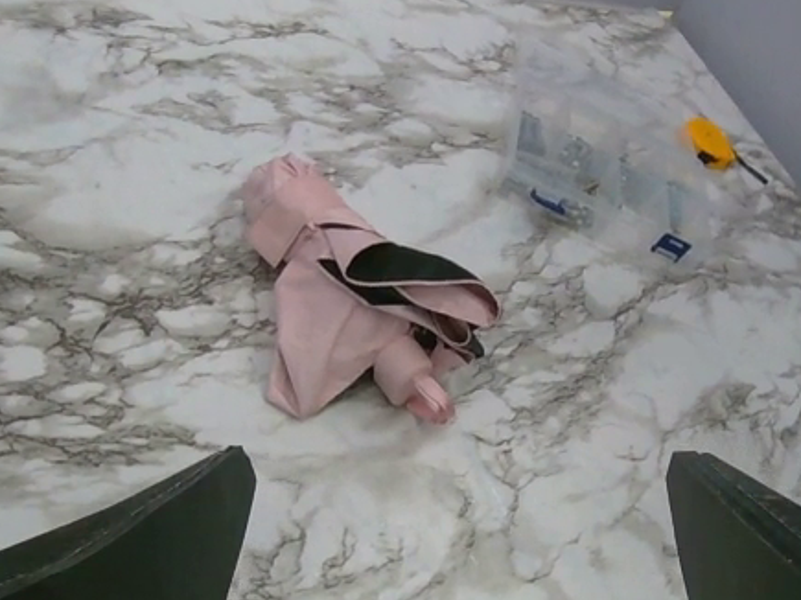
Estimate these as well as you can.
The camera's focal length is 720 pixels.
The gap from the gripper tips to the pink fabric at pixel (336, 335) is around 11.0 inches.
